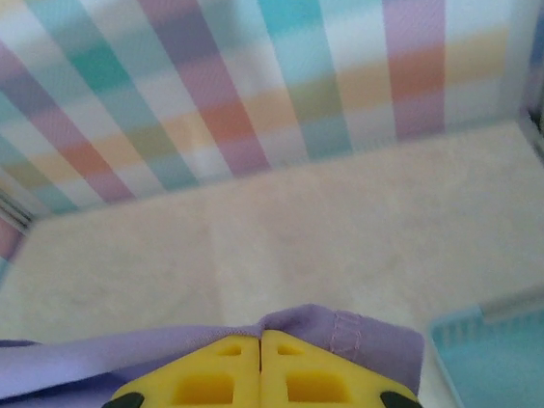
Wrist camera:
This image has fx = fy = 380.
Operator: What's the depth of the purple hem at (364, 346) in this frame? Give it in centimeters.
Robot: I'd estimate 10.2 centimeters.
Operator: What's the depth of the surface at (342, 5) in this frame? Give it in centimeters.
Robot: 57.5 centimeters, roughly.
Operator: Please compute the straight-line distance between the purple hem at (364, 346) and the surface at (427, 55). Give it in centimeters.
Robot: Approximately 64.2 centimeters.
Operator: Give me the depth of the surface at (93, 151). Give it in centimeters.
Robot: 81.2 centimeters, roughly.
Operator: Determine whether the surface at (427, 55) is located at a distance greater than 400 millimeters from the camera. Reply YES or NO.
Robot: YES
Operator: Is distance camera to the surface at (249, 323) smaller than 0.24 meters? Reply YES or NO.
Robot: NO
